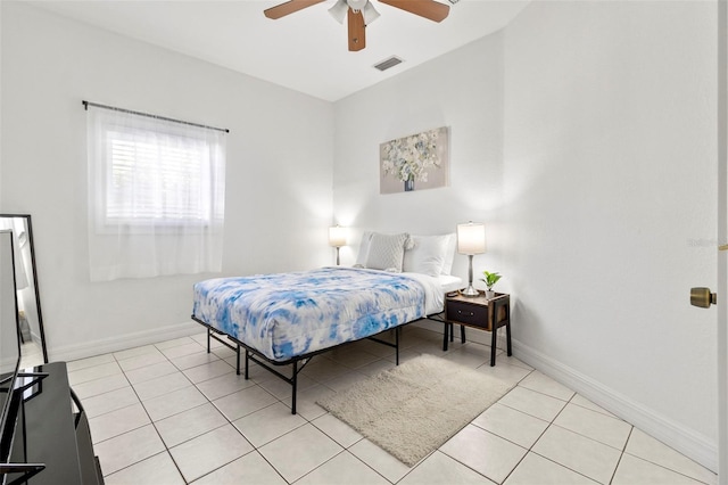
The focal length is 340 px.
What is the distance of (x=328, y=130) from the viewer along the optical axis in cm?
488

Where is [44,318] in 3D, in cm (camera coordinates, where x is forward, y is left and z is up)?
(280, 264, -63)

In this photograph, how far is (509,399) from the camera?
2.22 meters

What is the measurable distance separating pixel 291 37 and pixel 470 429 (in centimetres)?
349

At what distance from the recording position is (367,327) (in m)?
2.41

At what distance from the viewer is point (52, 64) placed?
2809 mm

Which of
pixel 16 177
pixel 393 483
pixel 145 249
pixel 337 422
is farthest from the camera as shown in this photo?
pixel 145 249

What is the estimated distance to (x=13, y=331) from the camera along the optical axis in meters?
1.25

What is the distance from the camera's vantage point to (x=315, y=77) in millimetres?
4094

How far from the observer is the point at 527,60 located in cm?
274

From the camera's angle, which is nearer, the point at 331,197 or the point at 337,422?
the point at 337,422

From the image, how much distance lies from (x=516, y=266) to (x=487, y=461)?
1722 millimetres

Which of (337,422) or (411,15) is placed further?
(411,15)

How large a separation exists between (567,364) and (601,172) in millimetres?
1340

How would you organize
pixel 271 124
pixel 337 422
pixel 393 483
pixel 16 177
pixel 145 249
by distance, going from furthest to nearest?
pixel 271 124 → pixel 145 249 → pixel 16 177 → pixel 337 422 → pixel 393 483

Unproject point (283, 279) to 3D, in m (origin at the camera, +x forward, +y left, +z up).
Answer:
(3.03, 0.72, -0.33)

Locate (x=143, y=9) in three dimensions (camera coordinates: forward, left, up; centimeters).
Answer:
(278, 181, 191)

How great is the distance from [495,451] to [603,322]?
3.55 feet

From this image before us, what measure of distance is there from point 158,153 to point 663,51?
3.85 meters

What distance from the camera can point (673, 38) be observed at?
5.48ft

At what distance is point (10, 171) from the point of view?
263 centimetres

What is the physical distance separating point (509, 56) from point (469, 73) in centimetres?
45
